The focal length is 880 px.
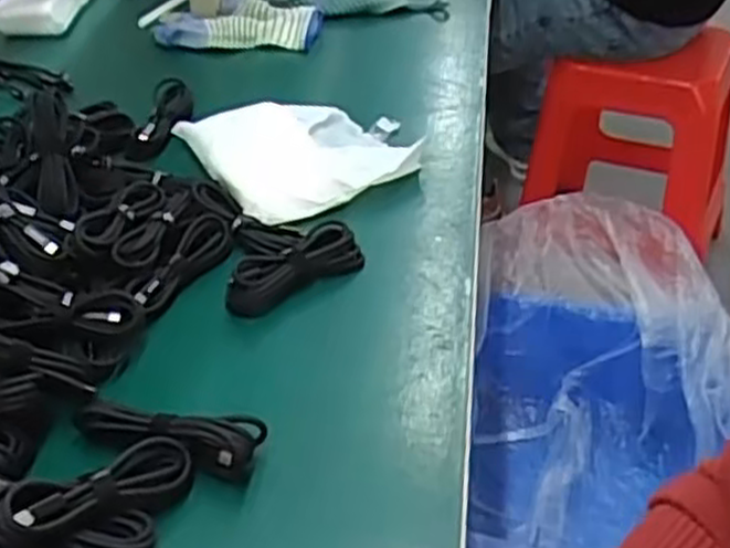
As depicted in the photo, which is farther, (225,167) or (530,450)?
(530,450)

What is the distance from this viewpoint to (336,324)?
61.4cm

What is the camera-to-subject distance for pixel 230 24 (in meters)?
1.01

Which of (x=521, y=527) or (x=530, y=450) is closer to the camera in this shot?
(x=521, y=527)

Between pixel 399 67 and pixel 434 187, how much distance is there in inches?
14.01

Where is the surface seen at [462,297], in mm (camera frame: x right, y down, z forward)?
(69, 17, 638)

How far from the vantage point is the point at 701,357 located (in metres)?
1.42

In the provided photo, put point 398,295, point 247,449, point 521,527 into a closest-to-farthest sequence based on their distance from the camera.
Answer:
point 247,449 < point 398,295 < point 521,527

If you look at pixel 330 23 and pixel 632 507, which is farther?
pixel 632 507

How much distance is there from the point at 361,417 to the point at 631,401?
1.10 metres

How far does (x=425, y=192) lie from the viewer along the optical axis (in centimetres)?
77.5

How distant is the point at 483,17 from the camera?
43.96 inches

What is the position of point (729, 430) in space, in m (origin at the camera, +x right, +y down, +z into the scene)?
(0.510, 0.219, 1.268)

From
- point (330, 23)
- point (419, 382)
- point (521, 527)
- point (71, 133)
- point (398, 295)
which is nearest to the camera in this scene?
point (419, 382)

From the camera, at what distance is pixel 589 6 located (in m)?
1.72

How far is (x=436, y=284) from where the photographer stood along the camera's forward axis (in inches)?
25.84

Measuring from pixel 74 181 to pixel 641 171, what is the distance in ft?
6.14

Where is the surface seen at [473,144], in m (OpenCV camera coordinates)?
(0.101, -0.122, 0.838)

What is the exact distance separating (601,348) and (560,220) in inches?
10.18

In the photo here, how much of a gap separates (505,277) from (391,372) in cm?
94.2

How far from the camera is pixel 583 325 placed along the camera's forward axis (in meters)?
1.53

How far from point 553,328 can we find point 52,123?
3.422 feet

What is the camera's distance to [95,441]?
52.1cm
